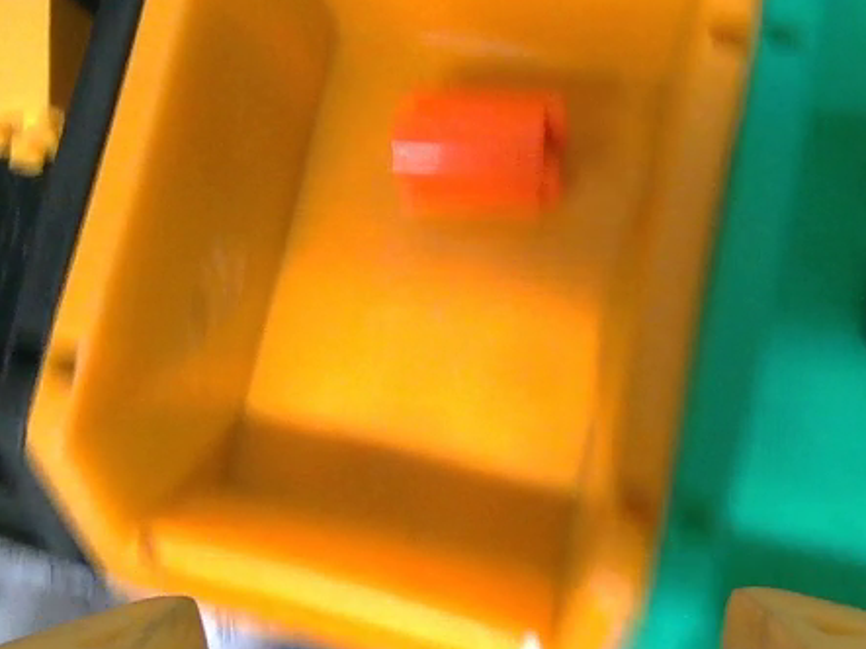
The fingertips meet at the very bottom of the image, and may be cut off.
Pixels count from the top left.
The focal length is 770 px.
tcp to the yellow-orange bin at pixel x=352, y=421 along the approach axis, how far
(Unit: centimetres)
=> 11.8 centimetres from the fingertips.
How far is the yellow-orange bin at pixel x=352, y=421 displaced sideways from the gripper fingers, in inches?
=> Maybe 1.2 inches to the left.
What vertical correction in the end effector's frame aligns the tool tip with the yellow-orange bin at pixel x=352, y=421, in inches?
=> The gripper should go 1.7 inches down.
